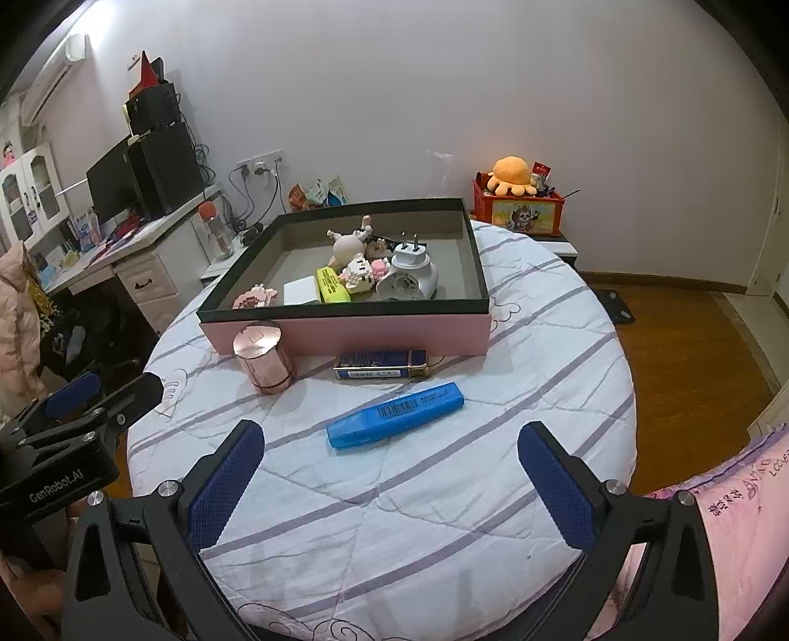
From where this photo was taken, how far away is the translucent blue tube? (Unit: inches)

8.3 inches

Okay, and how long is the translucent blue tube? (Unit: inches)

4.1 inches

width of the translucent blue tube? (Unit: inches)

1.0 inches

